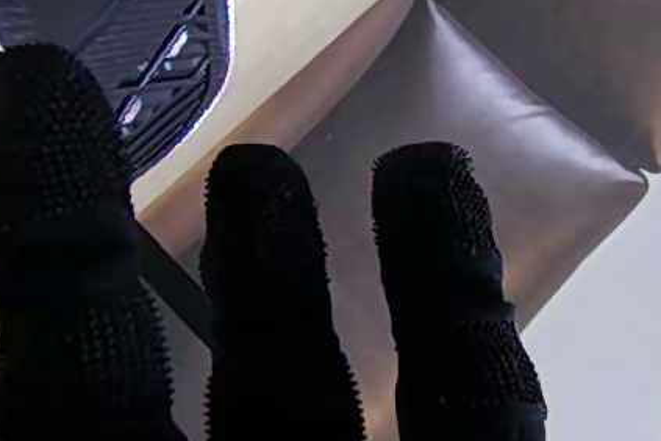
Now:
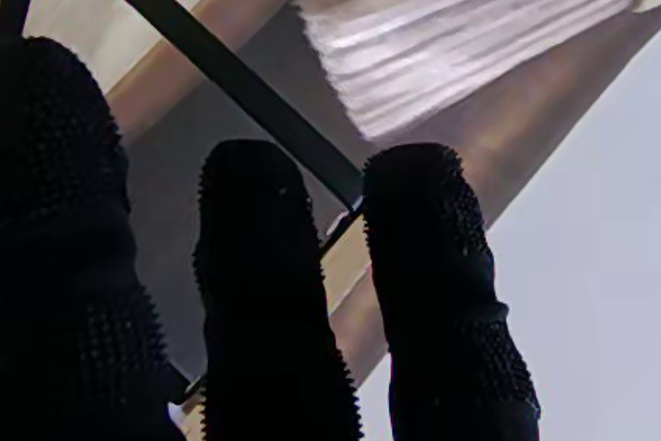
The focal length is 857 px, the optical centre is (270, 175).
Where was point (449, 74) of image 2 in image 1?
hidden
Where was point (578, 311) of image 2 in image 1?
out of view
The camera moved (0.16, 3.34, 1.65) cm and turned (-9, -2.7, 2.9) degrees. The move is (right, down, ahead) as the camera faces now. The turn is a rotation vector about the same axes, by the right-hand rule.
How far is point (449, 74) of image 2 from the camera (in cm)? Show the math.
Match in image 1: hidden, so can't triangulate
Estimated depth ≈ 16.9 cm
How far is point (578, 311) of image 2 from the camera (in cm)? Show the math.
Match in image 1: out of view, so can't triangulate
Estimated depth ≈ 49.5 cm
